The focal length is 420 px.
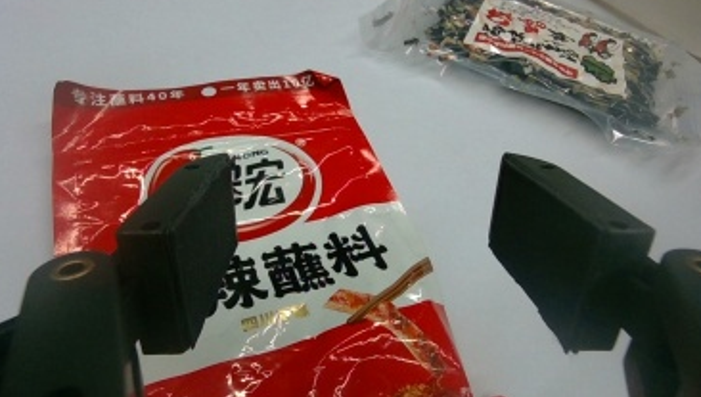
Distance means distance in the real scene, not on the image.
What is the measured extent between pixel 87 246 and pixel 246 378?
8.8cm

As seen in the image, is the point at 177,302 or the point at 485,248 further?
the point at 485,248

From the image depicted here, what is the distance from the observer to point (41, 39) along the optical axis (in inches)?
10.03

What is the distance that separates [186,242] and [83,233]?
0.122m

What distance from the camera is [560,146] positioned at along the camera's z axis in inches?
10.79

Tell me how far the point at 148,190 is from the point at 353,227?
3.78 inches

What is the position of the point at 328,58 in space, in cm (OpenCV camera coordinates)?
(-1.6, -9.8, 29.3)

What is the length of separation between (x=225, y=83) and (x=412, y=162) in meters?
0.117

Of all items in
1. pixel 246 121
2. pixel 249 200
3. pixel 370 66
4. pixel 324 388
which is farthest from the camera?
pixel 370 66

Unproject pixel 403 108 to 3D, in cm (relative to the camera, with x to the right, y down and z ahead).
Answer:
(3.4, -5.8, 27.2)

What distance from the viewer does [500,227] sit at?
10.6cm

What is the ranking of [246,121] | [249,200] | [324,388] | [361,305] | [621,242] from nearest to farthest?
1. [621,242]
2. [324,388]
3. [361,305]
4. [249,200]
5. [246,121]

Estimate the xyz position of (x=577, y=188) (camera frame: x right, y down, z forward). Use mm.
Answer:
(48, -2, 89)

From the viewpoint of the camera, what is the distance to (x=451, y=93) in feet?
0.953

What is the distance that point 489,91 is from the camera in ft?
0.985

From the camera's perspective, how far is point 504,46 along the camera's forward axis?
0.309 metres

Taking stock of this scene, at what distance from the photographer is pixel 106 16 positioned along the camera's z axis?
0.922 ft

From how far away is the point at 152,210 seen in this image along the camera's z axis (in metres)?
0.080

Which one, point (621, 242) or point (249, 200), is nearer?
point (621, 242)

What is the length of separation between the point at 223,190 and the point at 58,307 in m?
0.044

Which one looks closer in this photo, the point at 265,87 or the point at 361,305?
the point at 361,305

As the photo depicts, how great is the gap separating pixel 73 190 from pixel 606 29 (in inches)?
16.49

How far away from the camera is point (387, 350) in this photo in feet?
0.506
